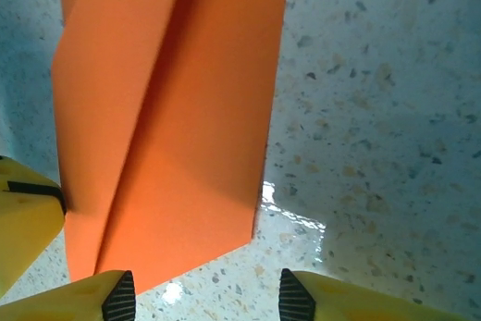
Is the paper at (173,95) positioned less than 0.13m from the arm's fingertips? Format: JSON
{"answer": true}

